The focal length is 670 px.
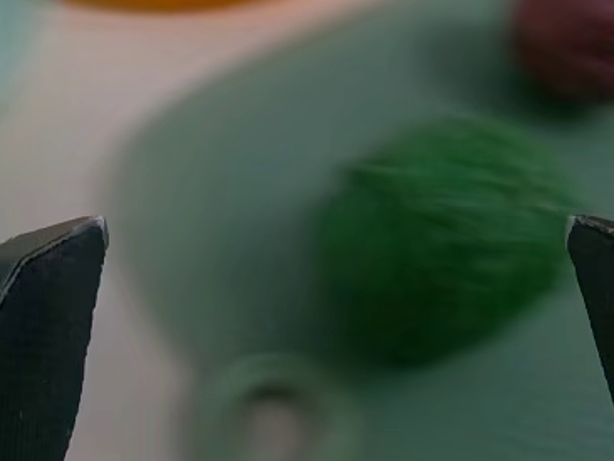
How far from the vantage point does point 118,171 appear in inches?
7.62

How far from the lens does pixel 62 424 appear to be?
8.1cm

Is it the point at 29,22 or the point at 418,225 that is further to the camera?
the point at 29,22

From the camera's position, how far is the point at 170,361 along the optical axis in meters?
0.16

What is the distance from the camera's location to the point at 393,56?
0.25 meters

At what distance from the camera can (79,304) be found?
8.9 centimetres

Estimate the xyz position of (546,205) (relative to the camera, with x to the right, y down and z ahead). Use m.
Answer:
(0.052, -0.006, 0.146)

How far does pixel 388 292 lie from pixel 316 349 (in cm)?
3.1

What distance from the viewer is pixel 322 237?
0.15m

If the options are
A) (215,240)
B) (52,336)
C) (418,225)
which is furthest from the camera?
(215,240)

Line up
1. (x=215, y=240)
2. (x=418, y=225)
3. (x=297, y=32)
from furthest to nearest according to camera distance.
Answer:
1. (x=297, y=32)
2. (x=215, y=240)
3. (x=418, y=225)

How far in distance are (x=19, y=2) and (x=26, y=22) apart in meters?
0.01

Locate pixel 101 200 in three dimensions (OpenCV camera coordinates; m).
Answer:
(-0.059, -0.009, 0.186)

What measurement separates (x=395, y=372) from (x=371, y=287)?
1.20 inches

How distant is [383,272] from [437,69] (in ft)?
0.43

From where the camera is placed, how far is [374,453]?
15.1 centimetres

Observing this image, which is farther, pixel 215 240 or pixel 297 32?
pixel 297 32

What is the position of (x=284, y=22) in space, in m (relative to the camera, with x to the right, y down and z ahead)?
(-0.009, -0.083, 0.258)

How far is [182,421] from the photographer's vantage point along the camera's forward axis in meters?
0.15

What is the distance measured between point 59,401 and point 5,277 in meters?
0.02

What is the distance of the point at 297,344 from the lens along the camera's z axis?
0.17 meters

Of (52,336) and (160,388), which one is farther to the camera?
(160,388)

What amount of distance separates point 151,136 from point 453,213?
4.14 inches
